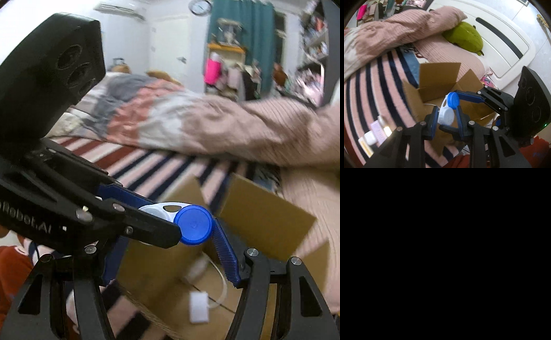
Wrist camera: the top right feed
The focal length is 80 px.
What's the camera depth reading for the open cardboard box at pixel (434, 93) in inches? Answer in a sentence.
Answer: Along the camera's viewing axis, the open cardboard box at pixel (434, 93) is 10.4in out.
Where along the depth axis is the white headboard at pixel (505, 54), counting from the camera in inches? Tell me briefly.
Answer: The depth of the white headboard at pixel (505, 54) is 18.4in.
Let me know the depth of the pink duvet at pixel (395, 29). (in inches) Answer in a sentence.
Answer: Measured from the camera, the pink duvet at pixel (395, 29) is 9.4in away.
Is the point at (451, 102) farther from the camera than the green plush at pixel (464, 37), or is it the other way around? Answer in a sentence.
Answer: Of the two, the point at (451, 102) and the green plush at pixel (464, 37), the farther is the green plush at pixel (464, 37).
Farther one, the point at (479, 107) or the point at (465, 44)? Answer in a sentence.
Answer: Of the two, the point at (479, 107) and the point at (465, 44), the farther is the point at (465, 44).
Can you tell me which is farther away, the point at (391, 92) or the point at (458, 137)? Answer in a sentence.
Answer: Of the point at (391, 92) and the point at (458, 137), the one sitting further away is the point at (391, 92).
